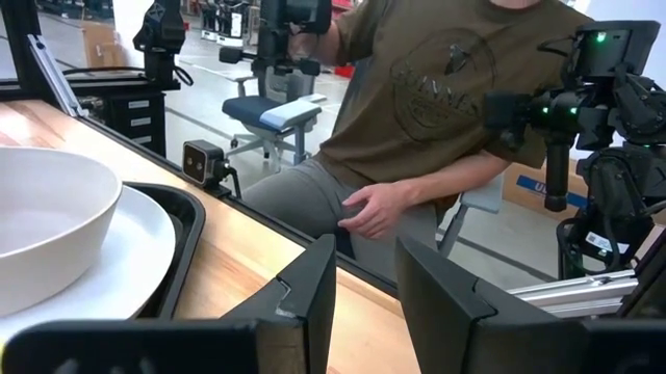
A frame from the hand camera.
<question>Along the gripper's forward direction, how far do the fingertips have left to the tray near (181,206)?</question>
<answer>Something like 9.3 inches.</answer>
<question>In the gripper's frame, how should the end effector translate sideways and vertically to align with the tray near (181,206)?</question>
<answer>Shift 6.9 inches to the left and 3.3 inches down.</answer>
